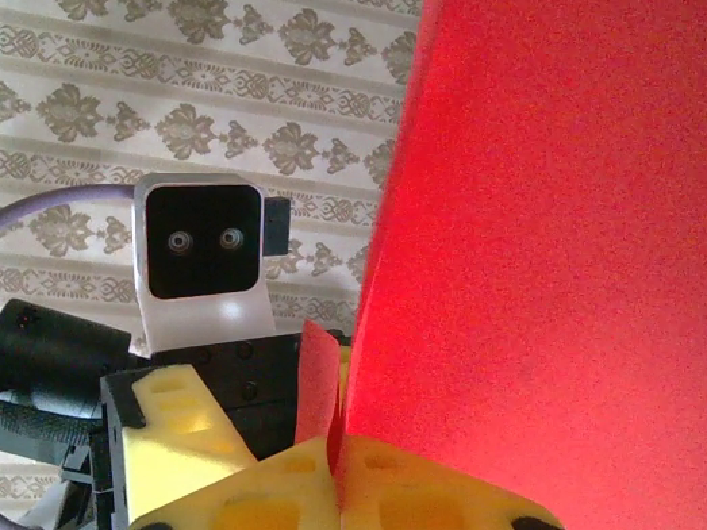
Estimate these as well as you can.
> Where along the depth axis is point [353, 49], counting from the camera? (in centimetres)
68.3
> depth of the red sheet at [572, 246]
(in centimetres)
11.7
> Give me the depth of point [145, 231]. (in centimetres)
18.0
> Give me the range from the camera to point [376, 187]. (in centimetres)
72.6
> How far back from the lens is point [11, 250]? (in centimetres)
61.7
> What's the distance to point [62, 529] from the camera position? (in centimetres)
26.9
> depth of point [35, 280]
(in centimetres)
63.1
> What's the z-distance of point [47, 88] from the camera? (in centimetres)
60.8
